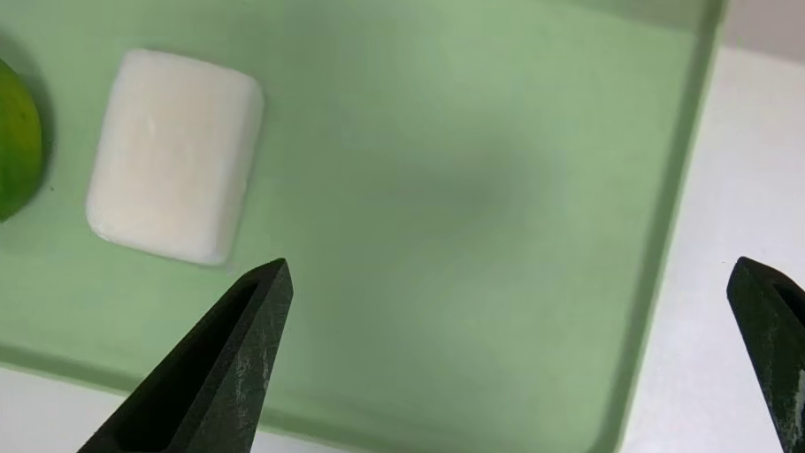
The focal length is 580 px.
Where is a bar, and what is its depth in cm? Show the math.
Location: (172, 155)
Opposite edges: (150, 252), (198, 60)
Size in the image = √((198 − 150)² + (252 − 60)²) = 198 px
Physical size ≈ 8.6 cm
Depth = focal length × physical size ÷ size in the image = 580 × 8.6 ÷ 198 = 25.2 cm
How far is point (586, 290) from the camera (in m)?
0.27
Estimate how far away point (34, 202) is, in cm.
27.6
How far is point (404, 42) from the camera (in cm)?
27.1
